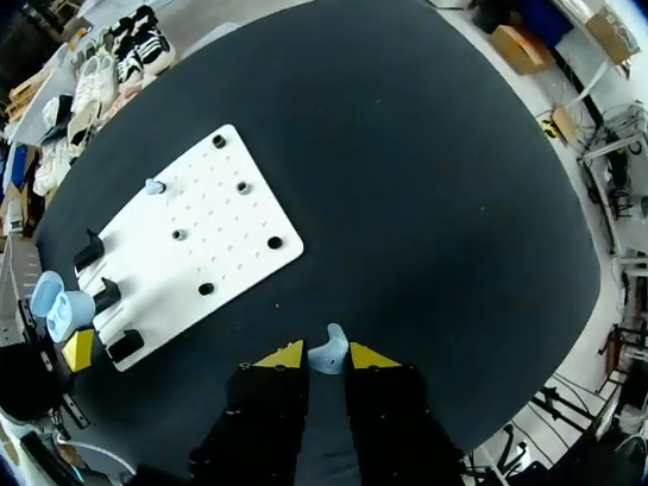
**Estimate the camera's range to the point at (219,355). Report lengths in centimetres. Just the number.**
22.4

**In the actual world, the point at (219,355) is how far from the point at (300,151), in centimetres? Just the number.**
22.4

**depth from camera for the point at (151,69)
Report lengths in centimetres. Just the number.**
46.4

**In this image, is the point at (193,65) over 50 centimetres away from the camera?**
No.

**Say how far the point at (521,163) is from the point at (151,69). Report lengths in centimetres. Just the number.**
88.3

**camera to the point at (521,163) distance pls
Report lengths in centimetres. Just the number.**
23.8

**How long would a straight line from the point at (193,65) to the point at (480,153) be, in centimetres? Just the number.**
38.8

